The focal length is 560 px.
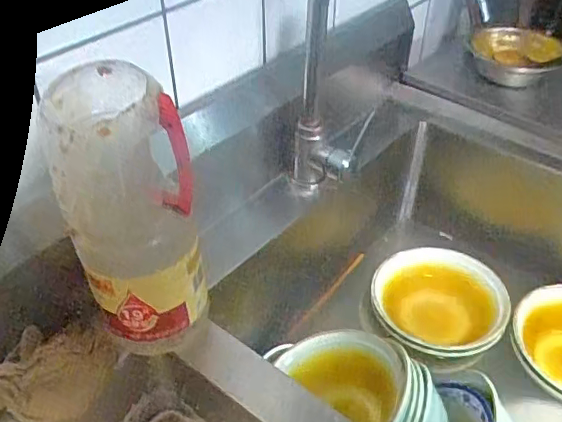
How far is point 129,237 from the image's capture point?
0.446m

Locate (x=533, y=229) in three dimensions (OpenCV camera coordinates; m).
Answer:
(0.454, 0.033, 1.009)

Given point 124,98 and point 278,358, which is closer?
point 124,98

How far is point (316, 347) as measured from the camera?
75.0cm

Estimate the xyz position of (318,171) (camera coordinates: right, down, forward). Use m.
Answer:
(0.049, -0.052, 0.734)

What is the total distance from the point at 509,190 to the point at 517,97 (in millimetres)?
176

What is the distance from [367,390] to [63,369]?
42.0cm

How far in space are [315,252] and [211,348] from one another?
0.353 meters

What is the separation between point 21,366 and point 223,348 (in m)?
0.180

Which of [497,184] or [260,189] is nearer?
[260,189]

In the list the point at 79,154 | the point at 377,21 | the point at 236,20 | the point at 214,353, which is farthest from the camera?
the point at 377,21

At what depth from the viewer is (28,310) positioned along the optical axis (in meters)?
0.524

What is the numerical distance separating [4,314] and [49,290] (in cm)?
4.4

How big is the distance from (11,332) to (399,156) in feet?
2.018

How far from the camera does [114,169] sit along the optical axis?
0.404 m

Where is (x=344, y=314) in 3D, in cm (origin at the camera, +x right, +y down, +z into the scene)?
(10.3, 16.8, 90.8)

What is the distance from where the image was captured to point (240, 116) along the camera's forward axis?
70.6cm

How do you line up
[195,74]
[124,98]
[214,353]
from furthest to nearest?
[195,74], [214,353], [124,98]

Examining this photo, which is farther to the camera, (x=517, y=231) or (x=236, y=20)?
(x=517, y=231)

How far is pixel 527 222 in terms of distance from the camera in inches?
39.64

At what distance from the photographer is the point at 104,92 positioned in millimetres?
456

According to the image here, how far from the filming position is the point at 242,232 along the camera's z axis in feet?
2.593

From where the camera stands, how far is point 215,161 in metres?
0.750
